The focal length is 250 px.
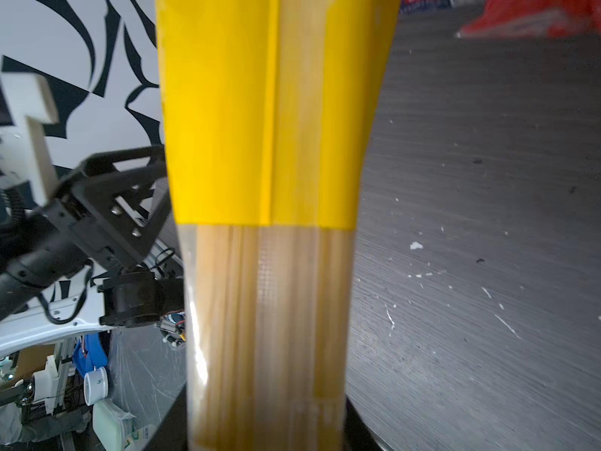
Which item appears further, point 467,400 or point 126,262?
point 467,400

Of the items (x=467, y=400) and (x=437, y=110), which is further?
(x=437, y=110)

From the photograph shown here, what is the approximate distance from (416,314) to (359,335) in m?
0.07

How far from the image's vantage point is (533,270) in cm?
23.6

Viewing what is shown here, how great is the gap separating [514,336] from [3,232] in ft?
1.38

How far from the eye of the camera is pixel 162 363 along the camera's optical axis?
1.677 feet

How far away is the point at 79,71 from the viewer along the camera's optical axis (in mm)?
464

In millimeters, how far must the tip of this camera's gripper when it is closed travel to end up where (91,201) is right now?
158

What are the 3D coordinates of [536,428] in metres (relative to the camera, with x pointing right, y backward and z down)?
(0.181, -0.228, 0.148)

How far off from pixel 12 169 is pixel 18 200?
2.7 cm

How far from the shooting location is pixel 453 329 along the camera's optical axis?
0.26 meters

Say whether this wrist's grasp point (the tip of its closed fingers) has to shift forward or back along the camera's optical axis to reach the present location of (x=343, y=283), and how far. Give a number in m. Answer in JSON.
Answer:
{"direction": "back", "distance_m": 0.036}

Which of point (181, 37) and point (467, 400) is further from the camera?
point (467, 400)

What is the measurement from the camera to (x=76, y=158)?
49.8 centimetres

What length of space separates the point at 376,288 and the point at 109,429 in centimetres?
71.9

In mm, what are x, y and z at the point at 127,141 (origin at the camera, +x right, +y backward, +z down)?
(-431, -572, -196)

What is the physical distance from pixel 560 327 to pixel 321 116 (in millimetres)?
274

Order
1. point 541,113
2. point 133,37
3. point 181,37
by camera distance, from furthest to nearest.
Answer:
point 133,37 → point 541,113 → point 181,37

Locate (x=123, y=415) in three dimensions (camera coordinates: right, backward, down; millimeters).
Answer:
(-435, -557, 437)

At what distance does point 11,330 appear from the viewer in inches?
12.08

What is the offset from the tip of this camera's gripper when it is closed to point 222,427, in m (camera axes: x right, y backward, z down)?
(-0.001, 0.040, -0.010)

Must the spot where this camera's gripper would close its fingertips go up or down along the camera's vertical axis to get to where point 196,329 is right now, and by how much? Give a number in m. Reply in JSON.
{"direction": "up", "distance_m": 0.030}

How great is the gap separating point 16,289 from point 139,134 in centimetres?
52.5

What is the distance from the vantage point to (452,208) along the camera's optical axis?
26.7cm

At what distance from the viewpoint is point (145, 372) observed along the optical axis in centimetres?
54.6

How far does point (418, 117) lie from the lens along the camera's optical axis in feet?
0.94

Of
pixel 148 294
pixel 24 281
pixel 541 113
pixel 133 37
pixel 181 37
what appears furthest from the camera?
pixel 133 37
